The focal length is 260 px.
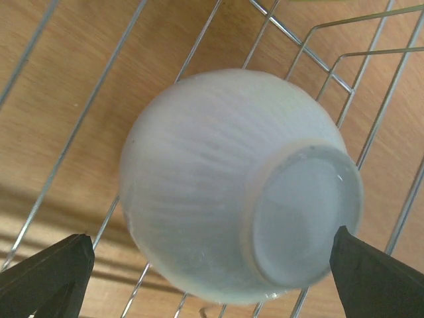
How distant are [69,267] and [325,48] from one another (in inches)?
8.79

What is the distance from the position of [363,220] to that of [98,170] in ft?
0.823

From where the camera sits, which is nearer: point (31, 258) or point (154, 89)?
point (31, 258)

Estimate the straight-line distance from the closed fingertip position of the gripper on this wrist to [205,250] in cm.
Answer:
0.7

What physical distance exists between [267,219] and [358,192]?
43mm

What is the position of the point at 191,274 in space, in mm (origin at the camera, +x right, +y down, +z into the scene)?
(-7, 43, 95)

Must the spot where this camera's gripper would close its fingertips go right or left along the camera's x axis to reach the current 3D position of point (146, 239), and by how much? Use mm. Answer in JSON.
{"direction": "left", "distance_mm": 25}

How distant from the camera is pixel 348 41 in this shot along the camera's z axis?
218 millimetres

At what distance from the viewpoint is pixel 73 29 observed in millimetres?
134

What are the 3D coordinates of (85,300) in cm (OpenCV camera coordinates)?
(-7.4, 8.5, 15.3)

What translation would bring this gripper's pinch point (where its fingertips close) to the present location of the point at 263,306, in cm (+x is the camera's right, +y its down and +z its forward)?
(4.3, 8.8, 11.7)

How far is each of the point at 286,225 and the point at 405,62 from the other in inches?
10.47

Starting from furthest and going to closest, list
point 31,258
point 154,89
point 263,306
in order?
1. point 263,306
2. point 154,89
3. point 31,258

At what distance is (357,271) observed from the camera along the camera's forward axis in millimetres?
78

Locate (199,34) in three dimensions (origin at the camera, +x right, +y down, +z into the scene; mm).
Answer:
(-7, -77, 163)

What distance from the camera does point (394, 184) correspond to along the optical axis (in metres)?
0.273

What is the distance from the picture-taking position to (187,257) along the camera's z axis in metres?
0.092

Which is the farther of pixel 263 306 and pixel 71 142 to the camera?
pixel 263 306

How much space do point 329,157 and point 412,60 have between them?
255mm

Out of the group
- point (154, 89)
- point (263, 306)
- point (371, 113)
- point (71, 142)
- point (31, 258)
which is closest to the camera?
point (31, 258)

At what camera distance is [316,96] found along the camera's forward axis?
200 mm

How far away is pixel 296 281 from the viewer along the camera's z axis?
0.303 ft

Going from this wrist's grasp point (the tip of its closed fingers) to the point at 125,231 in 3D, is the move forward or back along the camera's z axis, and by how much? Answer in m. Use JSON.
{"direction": "forward", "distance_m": 0.062}

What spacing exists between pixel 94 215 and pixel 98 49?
9.3cm

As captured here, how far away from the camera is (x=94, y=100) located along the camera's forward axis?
0.142 meters

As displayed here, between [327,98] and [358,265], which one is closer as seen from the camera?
[358,265]

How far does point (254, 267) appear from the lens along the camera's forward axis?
85 millimetres
